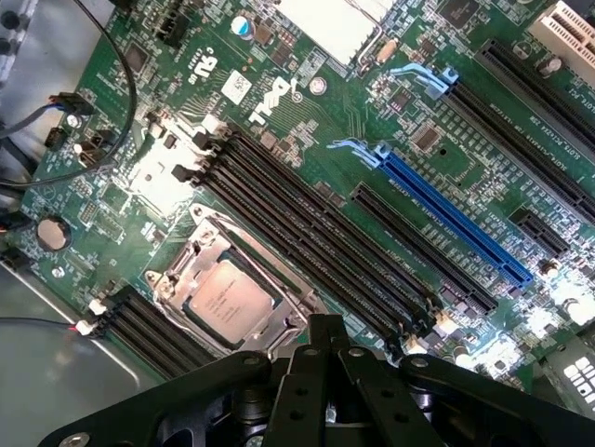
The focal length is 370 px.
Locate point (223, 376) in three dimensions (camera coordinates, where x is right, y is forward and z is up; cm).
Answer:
(-1.9, 9.6, -3.9)

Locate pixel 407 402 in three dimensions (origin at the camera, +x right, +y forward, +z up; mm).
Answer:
(25, 82, -39)

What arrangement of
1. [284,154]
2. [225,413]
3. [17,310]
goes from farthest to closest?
[17,310]
[284,154]
[225,413]

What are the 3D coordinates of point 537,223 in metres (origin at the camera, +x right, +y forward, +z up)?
(0.109, 0.165, 0.002)

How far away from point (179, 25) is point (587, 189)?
20.7 centimetres

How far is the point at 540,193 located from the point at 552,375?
0.093 meters

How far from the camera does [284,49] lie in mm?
176

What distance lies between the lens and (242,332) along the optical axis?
217 mm

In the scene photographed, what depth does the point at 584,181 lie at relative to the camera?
16.5 centimetres

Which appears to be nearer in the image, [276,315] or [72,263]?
[276,315]

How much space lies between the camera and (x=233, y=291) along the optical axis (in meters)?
0.210

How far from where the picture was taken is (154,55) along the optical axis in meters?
0.191

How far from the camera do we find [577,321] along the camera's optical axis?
0.598 ft

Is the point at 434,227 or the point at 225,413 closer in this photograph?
the point at 225,413

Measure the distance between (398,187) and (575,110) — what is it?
0.081m

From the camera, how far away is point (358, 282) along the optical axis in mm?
196

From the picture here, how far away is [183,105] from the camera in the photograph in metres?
0.195

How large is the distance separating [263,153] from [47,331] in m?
0.180

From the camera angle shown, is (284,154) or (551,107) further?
(284,154)

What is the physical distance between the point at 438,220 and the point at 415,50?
0.080m

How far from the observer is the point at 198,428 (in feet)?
0.291

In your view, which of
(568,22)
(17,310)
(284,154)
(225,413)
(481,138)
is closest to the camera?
(225,413)

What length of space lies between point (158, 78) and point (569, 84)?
0.195m
